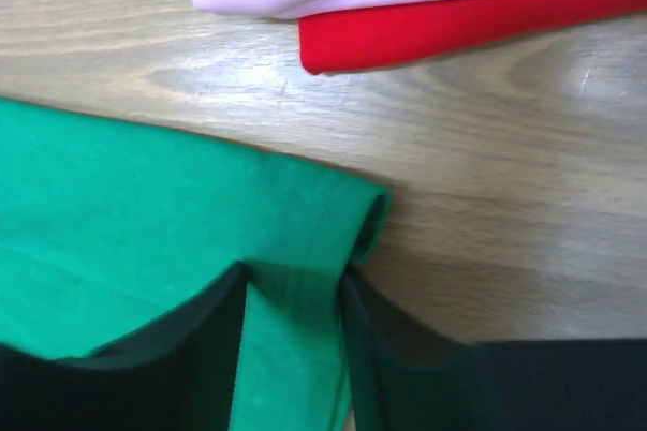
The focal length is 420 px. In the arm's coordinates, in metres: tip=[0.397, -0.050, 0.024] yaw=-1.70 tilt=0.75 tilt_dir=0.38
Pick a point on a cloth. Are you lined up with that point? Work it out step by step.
Cloth: pixel (396, 34)
Where the gripper would land if lowered straight down: (290, 270)
Gap right in the image: about 0.036 m
Gap up in the image: about 0.075 m
Image right, in the arm's axes = (cos(yaw), sin(yaw)) = (cos(-1.70), sin(-1.70)) = (-0.129, -0.992)
Image up, in the arm's axes = (-sin(yaw), cos(yaw)) = (0.992, -0.129)
Move = gap right * image right + gap up * image up = 0.036 * (-0.129, -0.992) + 0.075 * (0.992, -0.129) = (0.070, -0.045) m
New position = tip + move = (0.397, -0.050) + (0.070, -0.045) = (0.467, -0.095) m
Distance to move = sqrt(0.070^2 + (-0.045)^2) = 0.083 m
Lined up (within 0.02 m)? 0.083 >= 0.02, so no
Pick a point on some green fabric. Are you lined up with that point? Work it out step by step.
Green fabric: pixel (98, 220)
Where the gripper would land if lowered straight down: (290, 270)
Gap right in the image: about -0.095 m
Gap up in the image: about 0.010 m
Image right, in the arm's axes = (cos(yaw), sin(yaw)) = (cos(-1.70), sin(-1.70)) = (-0.129, -0.992)
Image up, in the arm's axes = (-sin(yaw), cos(yaw)) = (0.992, -0.129)
Move = gap right * image right + gap up * image up = -0.095 * (-0.129, -0.992) + 0.010 * (0.992, -0.129) = (0.022, 0.093) m
New position = tip + move = (0.397, -0.050) + (0.022, 0.093) = (0.419, 0.043) m
Distance to move = sqrt(0.022^2 + 0.093^2) = 0.096 m
Lined up (within 0.02 m)? 0.096 >= 0.02, so no
